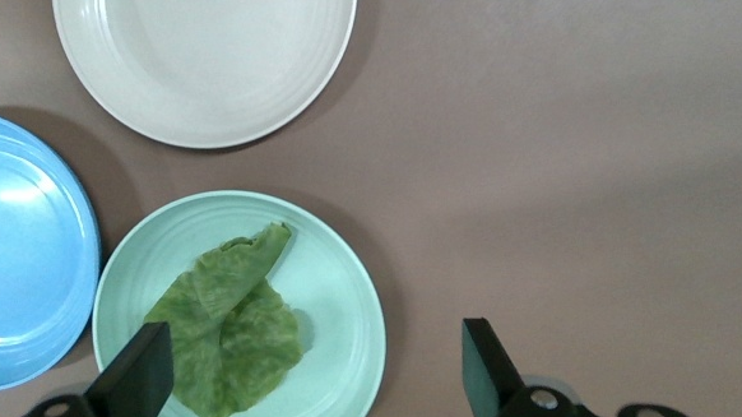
With respect to the mint green plate at column 320, row 403, is the blue plate at column 18, row 221 on the right or the left as seen in the photo? Return JSON. -> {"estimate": "left"}
On the screen, to get to the mint green plate at column 320, row 403, which vertical direction does the blue plate at column 18, row 221 need to take? Return JSON. -> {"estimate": "down"}
